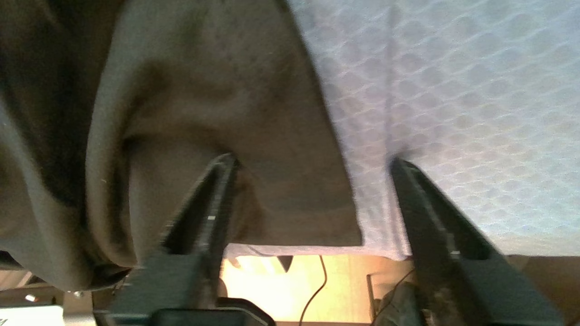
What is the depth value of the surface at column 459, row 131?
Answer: Around 0.104 metres.
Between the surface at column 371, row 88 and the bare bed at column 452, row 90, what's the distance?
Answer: It comes to 0.026 metres.
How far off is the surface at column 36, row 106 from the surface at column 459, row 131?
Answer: I get 0.145 metres.
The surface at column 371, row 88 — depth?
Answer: Approximately 0.096 metres.
